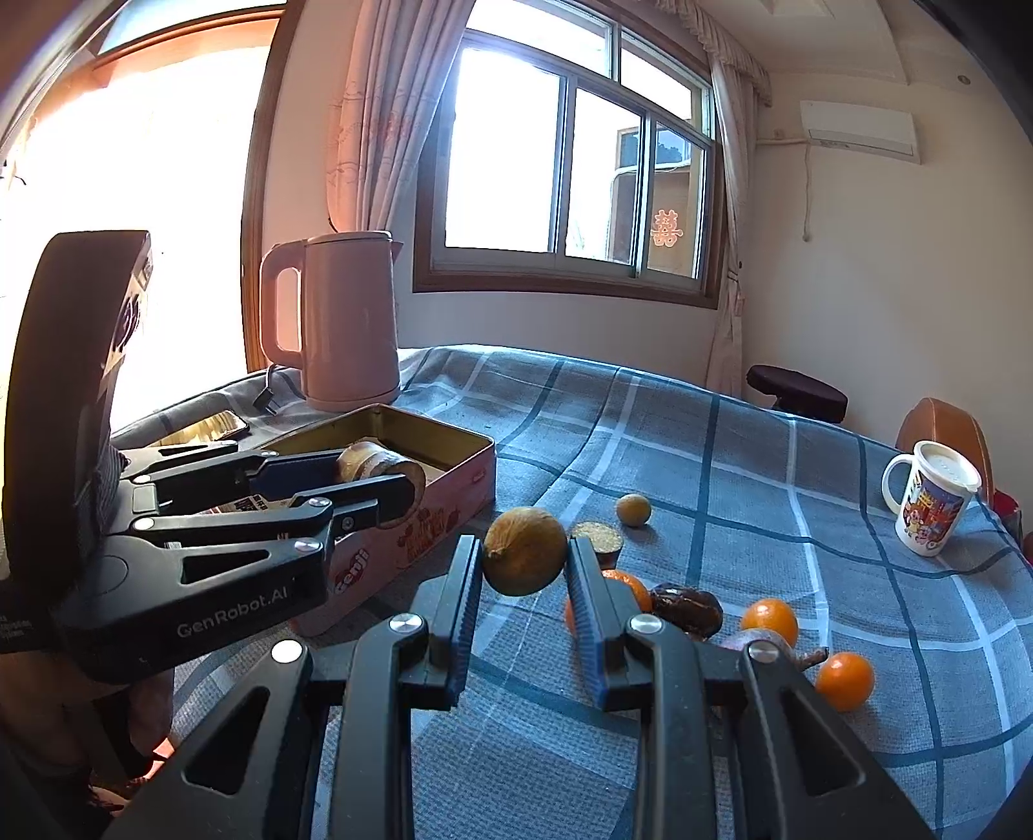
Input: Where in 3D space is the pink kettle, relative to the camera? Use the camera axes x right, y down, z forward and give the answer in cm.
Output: (-22.5, -16.3, 43.6)
